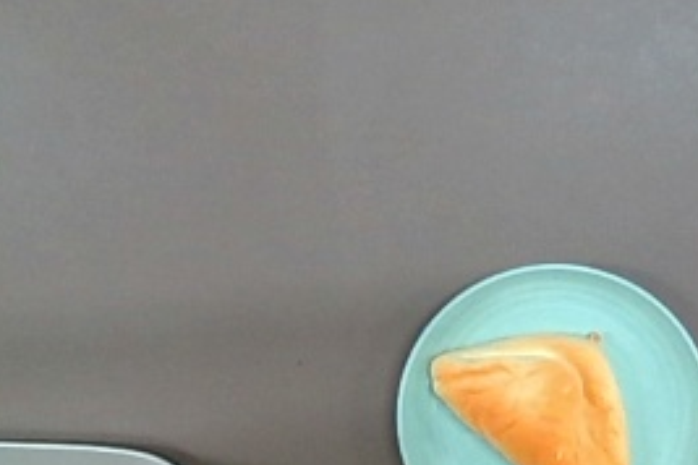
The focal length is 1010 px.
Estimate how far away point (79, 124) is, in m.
0.653
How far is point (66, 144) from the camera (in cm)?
65.6
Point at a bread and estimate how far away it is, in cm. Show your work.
Position in the image: (539, 395)
Endpoints: (458, 417), (626, 417)
Span in the image = 626 - 458 = 168 px
True span ≈ 10.5 cm
Distance from the camera = focal length · true span / span in the image = 1010 · 10.5 / 168 = 63.1 cm
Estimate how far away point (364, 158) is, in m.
0.647
